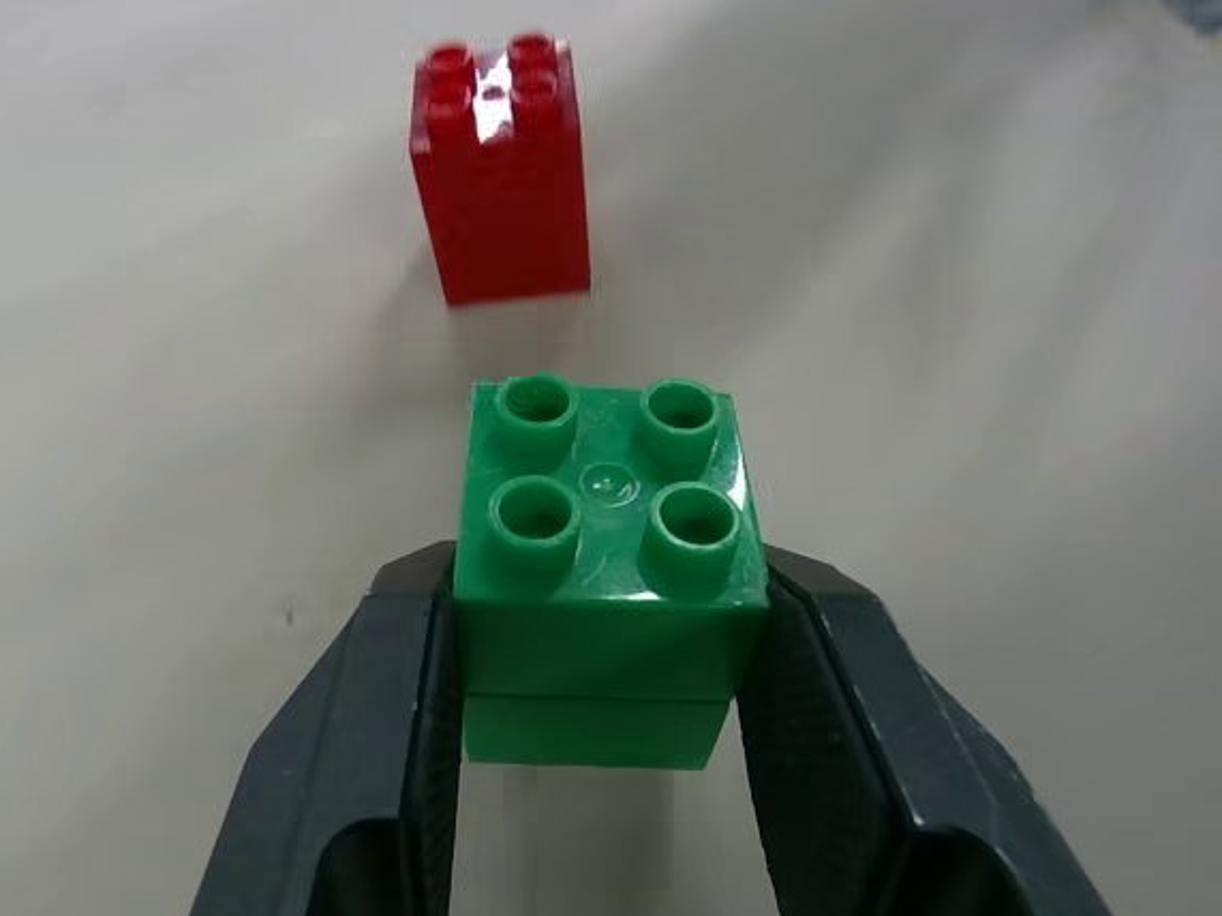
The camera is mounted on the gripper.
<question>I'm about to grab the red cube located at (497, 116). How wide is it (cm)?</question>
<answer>3.2 cm</answer>
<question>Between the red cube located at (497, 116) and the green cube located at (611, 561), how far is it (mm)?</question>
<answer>113 mm</answer>
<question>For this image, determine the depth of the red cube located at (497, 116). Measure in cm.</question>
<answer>15.9 cm</answer>
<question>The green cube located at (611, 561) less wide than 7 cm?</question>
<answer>yep</answer>
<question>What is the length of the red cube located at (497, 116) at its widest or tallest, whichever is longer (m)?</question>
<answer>0.049 m</answer>
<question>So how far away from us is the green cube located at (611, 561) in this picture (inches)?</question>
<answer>3.2 in</answer>
